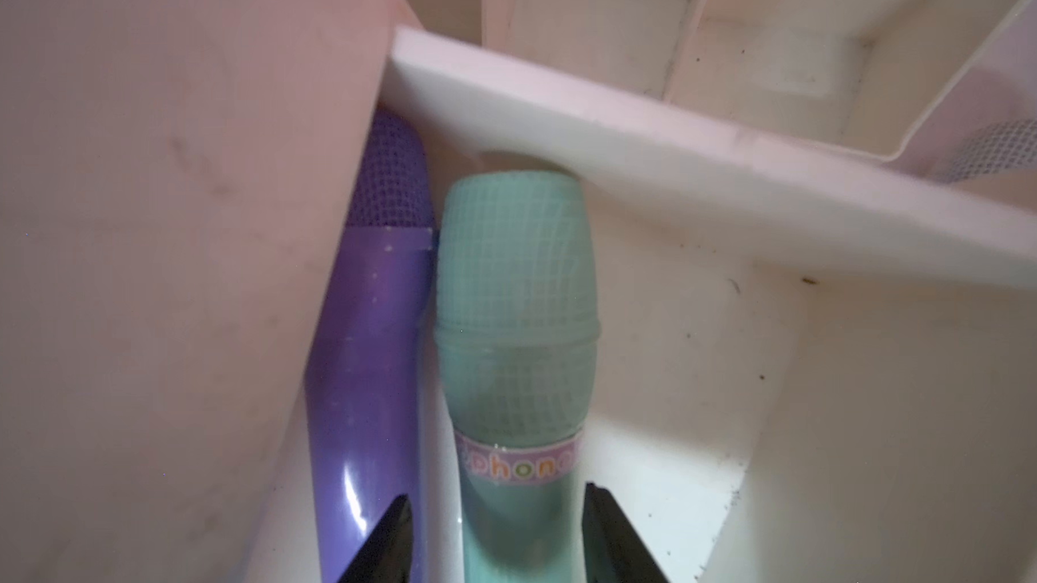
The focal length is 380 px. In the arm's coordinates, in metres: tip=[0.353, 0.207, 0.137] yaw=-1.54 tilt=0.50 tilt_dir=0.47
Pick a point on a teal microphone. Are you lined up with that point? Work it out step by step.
Teal microphone: pixel (498, 219)
Going straight down, the gripper lands at: (504, 506)
Offset right in the image ≈ -0.002 m
Offset up in the image ≈ 0.069 m
Image right, in the arm's axes = (cos(yaw), sin(yaw)) = (cos(-1.54), sin(-1.54)) = (0.031, -1.000)
Image up, in the arm's axes = (-sin(yaw), cos(yaw)) = (1.000, 0.031)
Move = offset right * image right + offset up * image up = -0.002 * (0.031, -1.000) + 0.069 * (1.000, 0.031) = (0.069, 0.004) m
Target = tip + move = (0.353, 0.207) + (0.069, 0.004) = (0.422, 0.211) m
Length of the move = sqrt(0.069^2 + 0.004^2) = 0.069 m
Lined up (within 0.02 m)? 0.069 >= 0.02, so no
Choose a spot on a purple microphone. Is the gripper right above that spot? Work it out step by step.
Purple microphone: pixel (361, 371)
Going straight down, the gripper lands at: (504, 506)
Offset right in the image ≈ -0.040 m
Offset up in the image ≈ 0.031 m
Image right, in the arm's axes = (cos(yaw), sin(yaw)) = (cos(-1.54), sin(-1.54)) = (0.031, -1.000)
Image up, in the arm's axes = (-sin(yaw), cos(yaw)) = (1.000, 0.031)
Move = offset right * image right + offset up * image up = -0.040 * (0.031, -1.000) + 0.031 * (1.000, 0.031) = (0.030, 0.041) m
Target = tip + move = (0.353, 0.207) + (0.030, 0.041) = (0.383, 0.248) m
Length of the move = sqrt(0.030^2 + 0.041^2) = 0.051 m
Lined up (within 0.02 m)? 0.051 >= 0.02, so no
